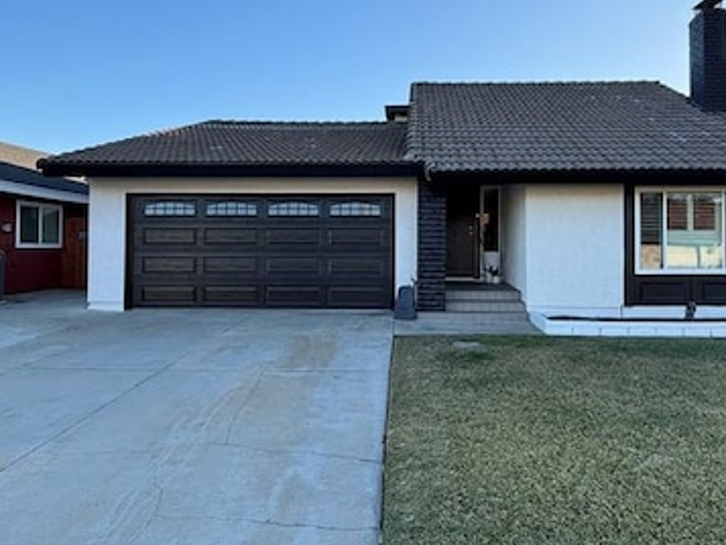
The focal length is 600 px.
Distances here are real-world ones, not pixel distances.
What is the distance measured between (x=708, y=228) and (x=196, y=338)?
8614 millimetres

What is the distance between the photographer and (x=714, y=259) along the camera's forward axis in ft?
33.0

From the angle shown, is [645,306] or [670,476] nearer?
[670,476]

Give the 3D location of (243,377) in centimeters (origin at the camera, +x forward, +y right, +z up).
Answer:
(653, -124, -109)

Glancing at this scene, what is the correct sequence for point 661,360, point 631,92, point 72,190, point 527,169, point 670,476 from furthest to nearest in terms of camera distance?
point 72,190, point 631,92, point 527,169, point 661,360, point 670,476

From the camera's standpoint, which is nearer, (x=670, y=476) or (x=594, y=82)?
(x=670, y=476)

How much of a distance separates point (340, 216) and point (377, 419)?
22.9 feet

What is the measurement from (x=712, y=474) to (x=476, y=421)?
1.73 metres

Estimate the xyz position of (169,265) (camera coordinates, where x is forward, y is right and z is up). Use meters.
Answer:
(11.95, -3.68, 0.17)

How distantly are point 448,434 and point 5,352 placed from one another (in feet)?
20.0

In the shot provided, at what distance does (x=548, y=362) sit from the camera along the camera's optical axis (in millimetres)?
6913

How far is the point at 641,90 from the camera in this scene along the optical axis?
13.9 metres

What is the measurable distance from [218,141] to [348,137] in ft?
9.14

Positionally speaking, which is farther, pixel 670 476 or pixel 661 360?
pixel 661 360

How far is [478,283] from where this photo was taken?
12.4 m

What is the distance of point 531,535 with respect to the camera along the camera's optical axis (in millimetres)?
3112

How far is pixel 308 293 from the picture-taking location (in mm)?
11724

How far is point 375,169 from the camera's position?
436 inches

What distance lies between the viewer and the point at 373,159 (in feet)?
36.7

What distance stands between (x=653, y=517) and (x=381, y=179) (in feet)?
29.2

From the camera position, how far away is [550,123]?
1174 cm

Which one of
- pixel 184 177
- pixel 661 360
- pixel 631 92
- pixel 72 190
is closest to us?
pixel 661 360

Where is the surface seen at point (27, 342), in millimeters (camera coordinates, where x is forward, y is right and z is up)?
(8663, -4543, -932)
